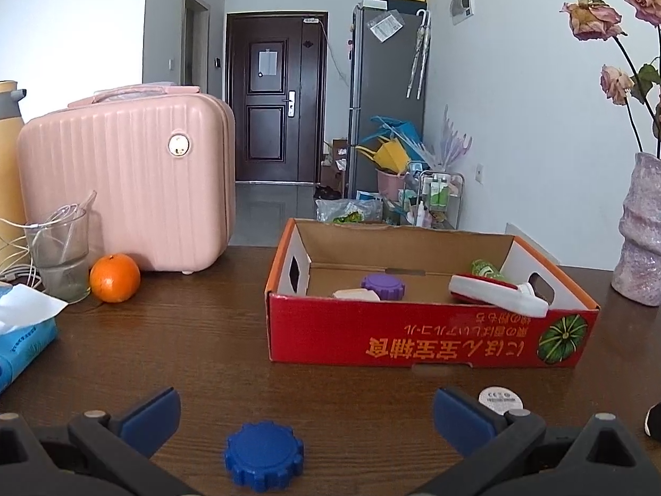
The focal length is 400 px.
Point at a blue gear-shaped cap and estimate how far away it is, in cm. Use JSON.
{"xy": [264, 454], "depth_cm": 24.2}
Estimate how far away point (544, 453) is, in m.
0.080
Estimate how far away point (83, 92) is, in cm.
223.2
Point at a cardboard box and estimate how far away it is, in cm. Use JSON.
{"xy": [320, 260], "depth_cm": 55.1}
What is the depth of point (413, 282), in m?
0.525
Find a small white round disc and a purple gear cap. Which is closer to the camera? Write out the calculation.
Small white round disc: at (500, 399), depth ~ 30.1 cm
Purple gear cap: at (388, 286), depth ~ 46.9 cm
Comparison: 30.1 < 46.9
Closer to the camera: small white round disc
